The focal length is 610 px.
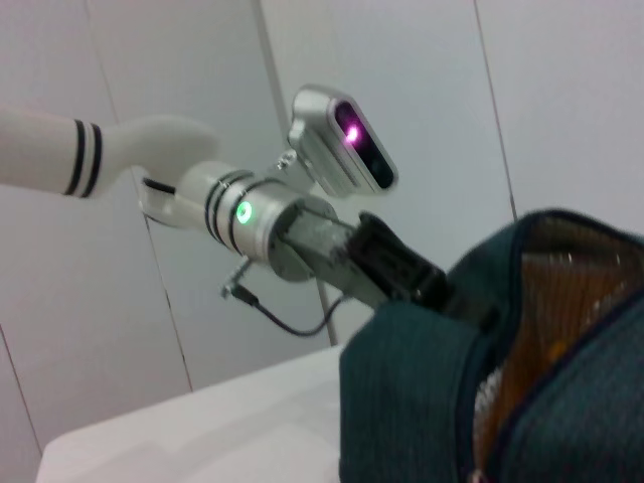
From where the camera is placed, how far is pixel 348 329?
1519mm

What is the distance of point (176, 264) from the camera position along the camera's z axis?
1.525 metres

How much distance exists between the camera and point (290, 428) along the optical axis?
23.51 inches

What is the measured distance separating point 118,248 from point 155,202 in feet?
3.549

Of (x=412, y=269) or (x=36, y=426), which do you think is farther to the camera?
(x=36, y=426)

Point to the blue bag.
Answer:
(414, 401)

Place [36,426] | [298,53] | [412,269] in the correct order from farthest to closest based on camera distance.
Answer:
[36,426] > [298,53] > [412,269]

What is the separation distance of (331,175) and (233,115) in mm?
1120

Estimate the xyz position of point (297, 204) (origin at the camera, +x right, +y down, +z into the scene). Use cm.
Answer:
(-2.0, -2.5, 38.0)

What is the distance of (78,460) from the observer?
620 mm

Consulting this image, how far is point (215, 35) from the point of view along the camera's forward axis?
1447 millimetres

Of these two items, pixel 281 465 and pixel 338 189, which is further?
pixel 281 465

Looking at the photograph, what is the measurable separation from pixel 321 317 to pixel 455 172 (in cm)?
87.5

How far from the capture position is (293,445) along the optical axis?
56.0 centimetres

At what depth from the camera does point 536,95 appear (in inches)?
25.32

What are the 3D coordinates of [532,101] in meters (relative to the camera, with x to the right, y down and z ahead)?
(0.216, -0.152, 0.650)

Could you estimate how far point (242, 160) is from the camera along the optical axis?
1.511m

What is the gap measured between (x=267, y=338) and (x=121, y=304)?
374 millimetres
